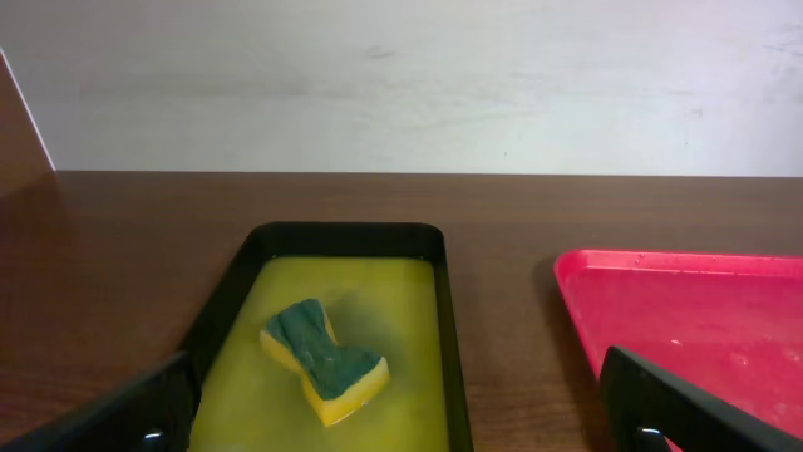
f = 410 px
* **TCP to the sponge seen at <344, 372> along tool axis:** 124mm
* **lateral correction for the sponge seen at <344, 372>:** left
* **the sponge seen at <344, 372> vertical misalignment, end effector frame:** down by 128mm
